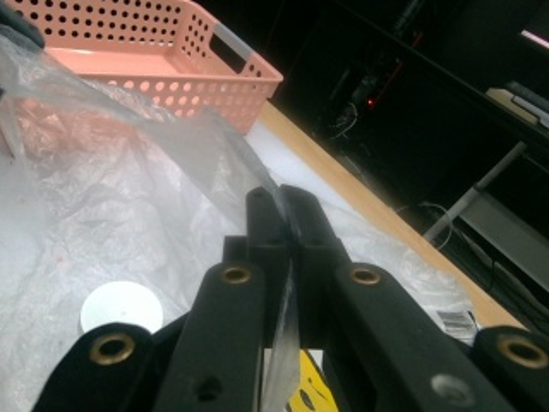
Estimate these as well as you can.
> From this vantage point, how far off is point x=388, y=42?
108.6 centimeters
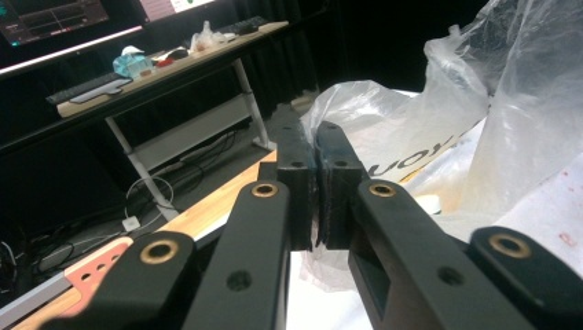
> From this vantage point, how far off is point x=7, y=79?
114.5 centimeters
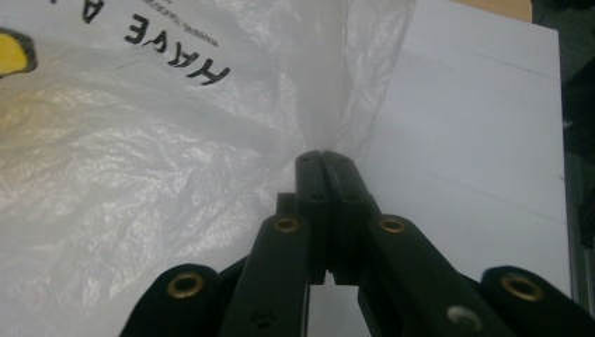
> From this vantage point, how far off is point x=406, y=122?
17.0 centimeters
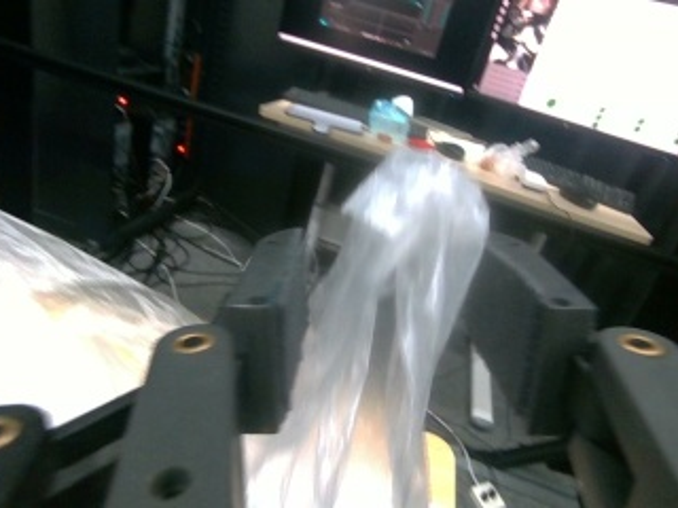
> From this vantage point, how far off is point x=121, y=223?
172.9 centimeters
